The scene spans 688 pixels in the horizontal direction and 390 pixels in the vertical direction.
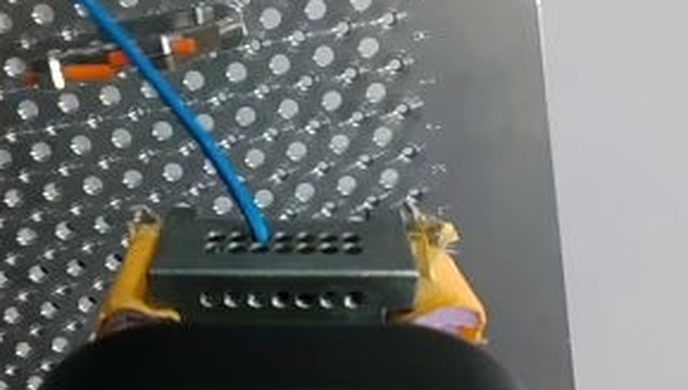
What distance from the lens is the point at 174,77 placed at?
331mm

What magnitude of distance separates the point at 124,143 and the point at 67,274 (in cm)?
7.6

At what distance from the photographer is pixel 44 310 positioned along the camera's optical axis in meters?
0.363

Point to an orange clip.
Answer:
(94, 72)

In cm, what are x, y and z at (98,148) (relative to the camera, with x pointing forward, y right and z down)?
(33.6, -11.7, -2.2)

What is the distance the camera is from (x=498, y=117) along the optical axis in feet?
1.147

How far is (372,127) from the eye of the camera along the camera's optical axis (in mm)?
343

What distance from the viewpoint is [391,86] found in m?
0.342

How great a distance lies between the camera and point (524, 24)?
0.340 m

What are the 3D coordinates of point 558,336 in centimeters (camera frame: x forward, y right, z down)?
(38.4, 11.1, 7.4)

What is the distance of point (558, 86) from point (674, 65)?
56mm

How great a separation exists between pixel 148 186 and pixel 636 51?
242mm

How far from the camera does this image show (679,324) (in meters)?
0.396

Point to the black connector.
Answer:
(282, 269)

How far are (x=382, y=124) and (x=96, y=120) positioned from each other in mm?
136

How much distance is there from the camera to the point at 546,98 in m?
0.350
